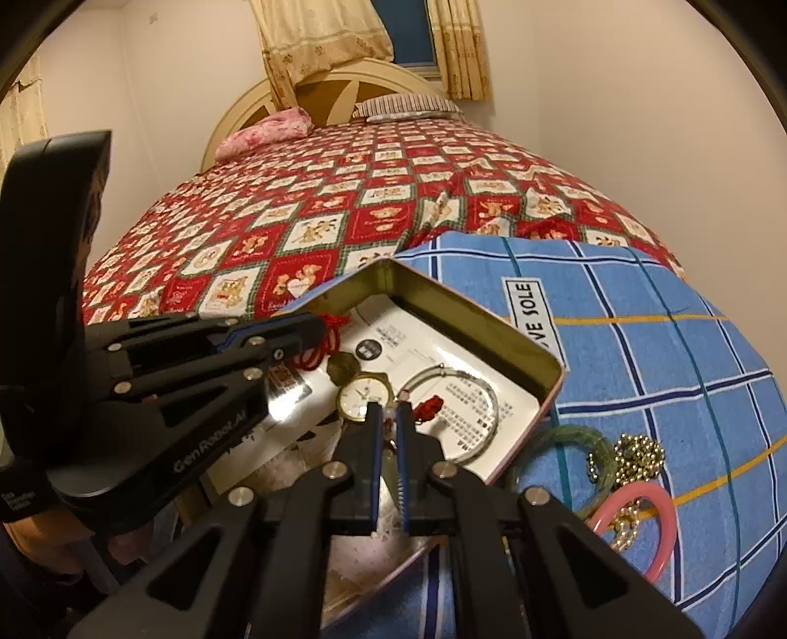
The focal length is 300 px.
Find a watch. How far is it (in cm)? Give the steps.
Location: (367, 387)
Opposite edges: (338, 412), (388, 379)
Apparent size = √((388 - 338)² + (412 - 379)²) = 60 px
Real size ≈ 3.7 cm
Depth = focal length × real size / apparent size = 300 × 3.7 / 60 = 18.5 cm
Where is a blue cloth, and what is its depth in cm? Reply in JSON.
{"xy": [629, 335], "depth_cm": 18.7}
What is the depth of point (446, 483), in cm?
7.0
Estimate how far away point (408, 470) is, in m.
0.08
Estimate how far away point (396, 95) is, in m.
1.40
